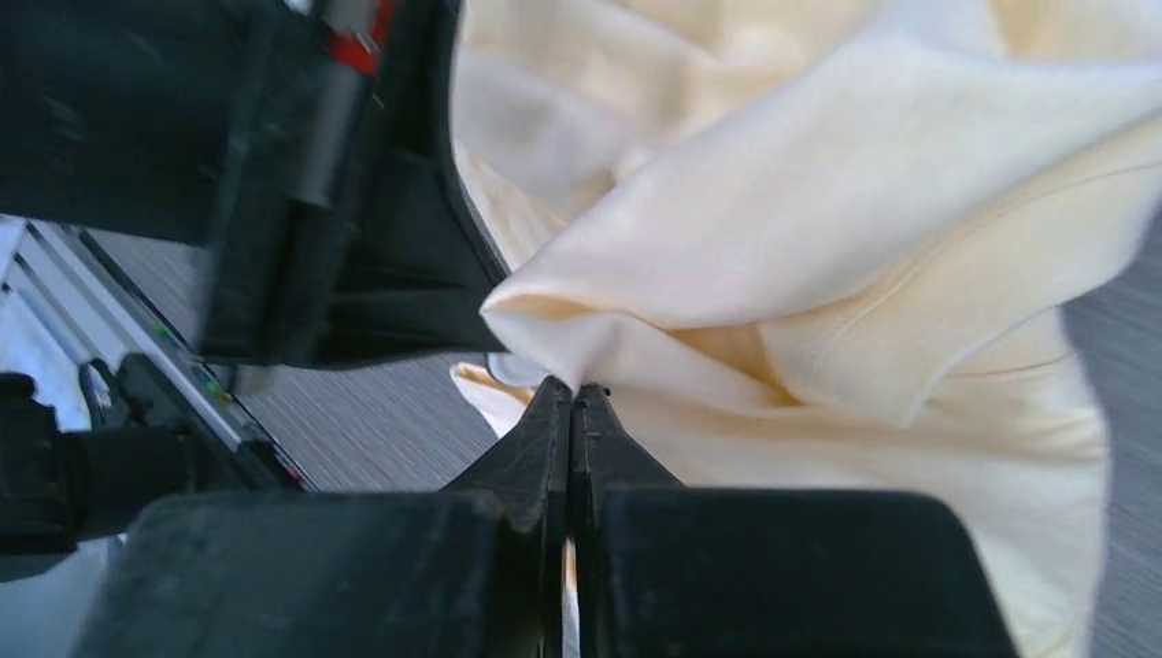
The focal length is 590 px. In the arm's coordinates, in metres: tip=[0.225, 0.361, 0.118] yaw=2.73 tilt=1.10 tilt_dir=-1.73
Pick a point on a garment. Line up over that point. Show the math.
Garment: pixel (809, 192)
Going straight down, the gripper lands at: (687, 407)
Error right in the picture ≈ 0.056 m
Error up in the picture ≈ 0.054 m
Picture right, in the arm's axes = (cos(yaw), sin(yaw)) = (cos(2.73), sin(2.73)) = (-0.916, 0.400)
Picture up, in the arm's axes = (-sin(yaw), cos(yaw)) = (-0.400, -0.916)
Move = error right × picture right + error up × picture up = 0.056 × (-0.916, 0.400) + 0.054 × (-0.400, -0.916) = (-0.073, -0.027) m
Target = tip + move = (0.225, 0.361) + (-0.073, -0.027) = (0.152, 0.334) m
Distance to move = √((-0.073)² + (-0.027)²) = 0.078 m
Lined up already (within 0.02 m)? 0.078 ≥ 0.02, so no
